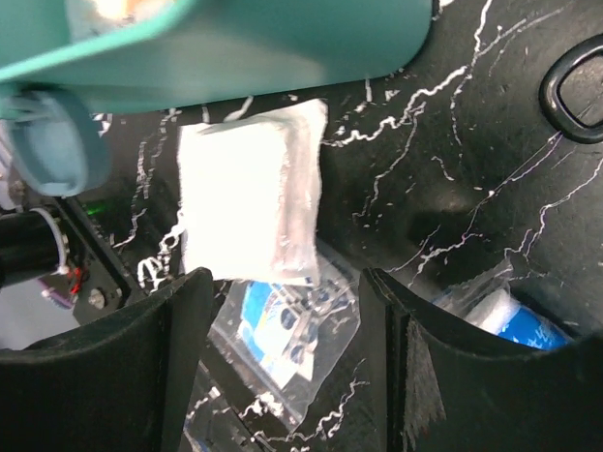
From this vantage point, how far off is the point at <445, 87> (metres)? Depth: 0.157 m.
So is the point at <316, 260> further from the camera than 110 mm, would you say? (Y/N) Y
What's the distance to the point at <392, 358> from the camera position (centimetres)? About 9.7 cm from the camera.
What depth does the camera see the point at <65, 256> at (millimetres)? It's 348 mm away.
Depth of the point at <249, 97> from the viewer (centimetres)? The depth is 21.2 cm.
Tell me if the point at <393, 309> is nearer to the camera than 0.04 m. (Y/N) N
